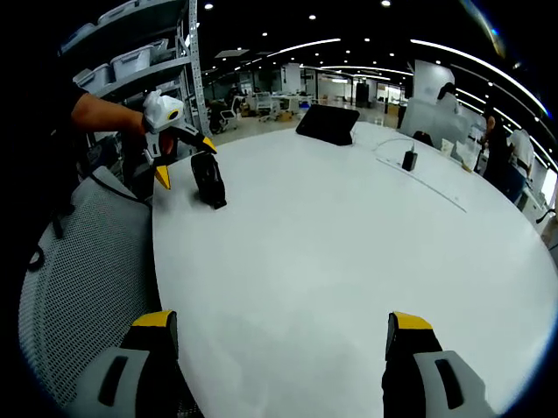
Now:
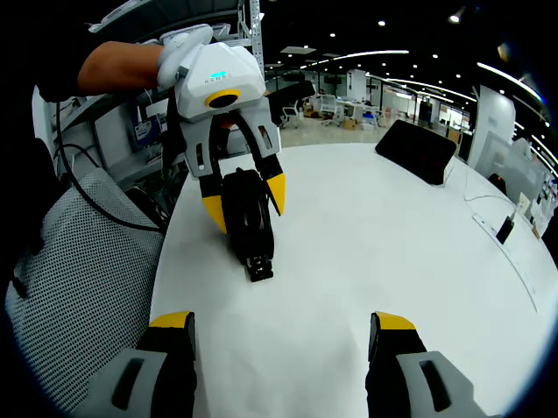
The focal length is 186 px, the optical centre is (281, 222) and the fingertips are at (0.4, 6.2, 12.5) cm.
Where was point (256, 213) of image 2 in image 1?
[212, 169]
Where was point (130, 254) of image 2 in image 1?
[131, 223]
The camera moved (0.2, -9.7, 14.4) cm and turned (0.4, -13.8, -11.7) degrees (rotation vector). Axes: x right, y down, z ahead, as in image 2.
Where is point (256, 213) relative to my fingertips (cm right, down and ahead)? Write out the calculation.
In image 1: (212, 169)
Lens distortion: too large to triangulate
Depth by eye ≈ 18.0 cm
Right of the camera = (x - centre x) × depth / focal length = (256 - 281) × 18.0 / 186 = -2.4 cm
Down from the camera = (y - centre y) × depth / focal length = (213 - 222) × 18.0 / 186 = -0.9 cm
From the fingertips = (right, down, depth) - fingertips = (-2.4, -0.9, 18.0) - (0.4, 6.2, 12.5) = (-2.8, -7.1, 5.5) cm
Between the fingers? no
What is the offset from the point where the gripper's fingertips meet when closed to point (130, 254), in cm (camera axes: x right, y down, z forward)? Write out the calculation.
In image 1: (131, 223)
Lens distortion: large, but it mostly cancels out here
Without the rotation = (131, 223) rotated by (-0.4, 13.8, 11.7) degrees = (196, 202)
Shift in x = 196 - 130 = 66 px
Pixels from centre = 196 - 281 = -85 px
Depth = (focal length × move right - pixels from centre × move ahead) / shift = (186 × 0.2 - (-85) × 14.4) / 66 = (37.2 - (-1224)) / 66 = 1261.2 / 66 = 19.1 cm
Right of the camera ≈ -21.0 cm
Down from the camera ≈ 4.5 cm
From the fingertips = (right, down, depth) - fingertips = (-21.0, 4.5, 19.1) - (0.4, 6.2, 12.5) = (-21.4, -1.7, 6.6) cm
Between the fingers? no
